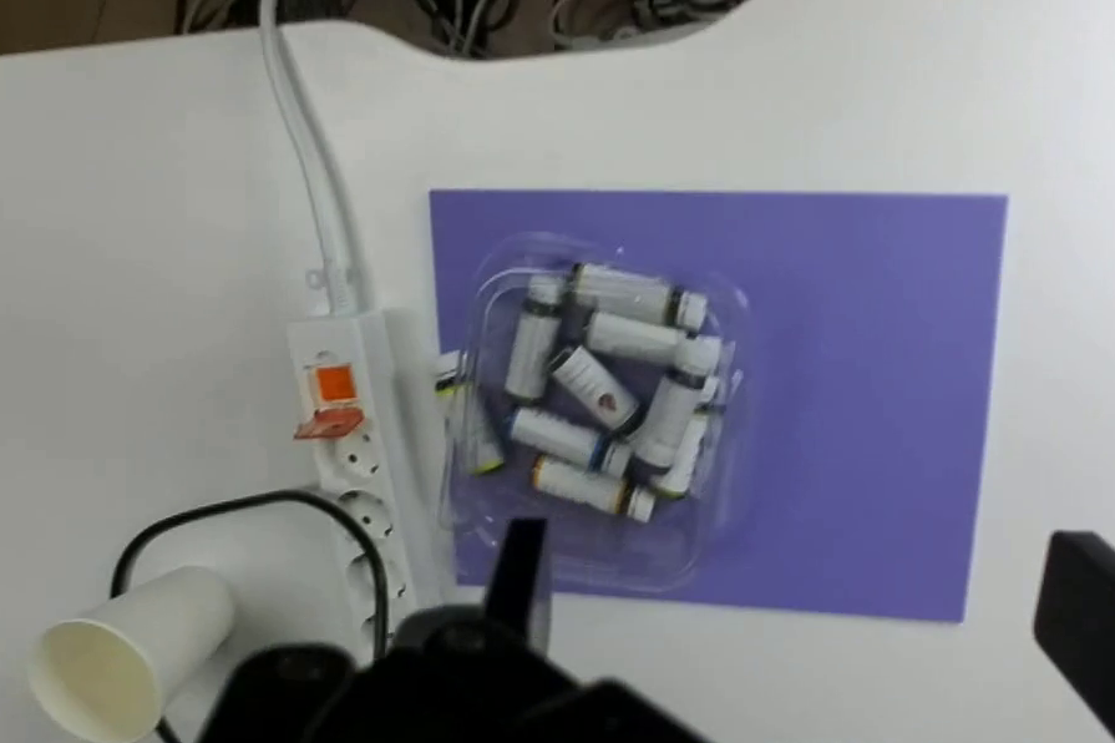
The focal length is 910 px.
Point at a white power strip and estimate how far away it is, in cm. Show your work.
Pixel: (366, 463)
Opposite edges: (319, 480), (416, 462)
Apparent size = √((416 − 319)² + (480 − 462)²) = 99 px
True size ≈ 5.9 cm
Depth = focal length × true size ÷ apparent size = 910 × 5.9 ÷ 99 = 54.2 cm
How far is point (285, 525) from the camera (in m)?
0.63
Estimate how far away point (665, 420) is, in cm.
51.1
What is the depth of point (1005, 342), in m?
0.52
